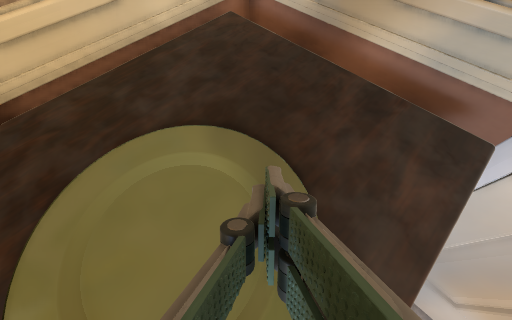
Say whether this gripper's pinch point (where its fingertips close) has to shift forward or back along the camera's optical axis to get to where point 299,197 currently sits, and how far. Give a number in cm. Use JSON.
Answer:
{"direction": "back", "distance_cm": 5.7}

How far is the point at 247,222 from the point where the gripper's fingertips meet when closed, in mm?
51

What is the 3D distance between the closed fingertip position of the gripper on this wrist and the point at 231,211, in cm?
7.4

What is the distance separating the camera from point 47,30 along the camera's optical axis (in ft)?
1.008

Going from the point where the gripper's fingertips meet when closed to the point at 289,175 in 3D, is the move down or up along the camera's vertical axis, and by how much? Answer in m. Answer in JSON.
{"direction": "up", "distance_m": 0.021}

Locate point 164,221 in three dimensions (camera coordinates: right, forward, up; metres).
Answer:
(-0.100, 0.229, -0.067)

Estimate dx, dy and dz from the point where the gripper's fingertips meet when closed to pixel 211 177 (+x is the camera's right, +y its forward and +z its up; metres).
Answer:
(-0.062, 0.084, 0.018)

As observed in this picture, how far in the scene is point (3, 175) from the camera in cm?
27.0

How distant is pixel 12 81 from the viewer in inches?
12.23

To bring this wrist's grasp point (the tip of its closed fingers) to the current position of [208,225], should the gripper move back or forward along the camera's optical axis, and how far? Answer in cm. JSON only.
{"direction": "forward", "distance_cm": 5.5}

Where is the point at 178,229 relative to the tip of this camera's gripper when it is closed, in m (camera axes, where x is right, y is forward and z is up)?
(-0.091, 0.053, -0.035)

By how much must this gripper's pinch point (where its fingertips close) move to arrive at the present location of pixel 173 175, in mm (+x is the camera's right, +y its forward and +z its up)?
(-109, 87, 20)

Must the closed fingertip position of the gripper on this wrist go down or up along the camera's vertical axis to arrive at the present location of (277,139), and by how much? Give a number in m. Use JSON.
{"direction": "up", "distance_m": 0.067}

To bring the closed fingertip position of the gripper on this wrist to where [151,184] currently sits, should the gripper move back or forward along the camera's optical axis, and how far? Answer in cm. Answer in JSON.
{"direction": "forward", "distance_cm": 8.1}

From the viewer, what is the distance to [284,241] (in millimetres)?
113

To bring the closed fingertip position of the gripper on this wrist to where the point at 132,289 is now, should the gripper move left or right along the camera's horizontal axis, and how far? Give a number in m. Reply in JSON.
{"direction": "left", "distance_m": 0.124}

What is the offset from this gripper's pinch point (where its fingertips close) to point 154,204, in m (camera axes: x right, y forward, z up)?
(-0.124, 0.068, -0.012)

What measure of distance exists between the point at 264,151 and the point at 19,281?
0.272 meters

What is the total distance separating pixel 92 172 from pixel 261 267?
0.228 m

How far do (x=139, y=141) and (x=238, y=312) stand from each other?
230 mm
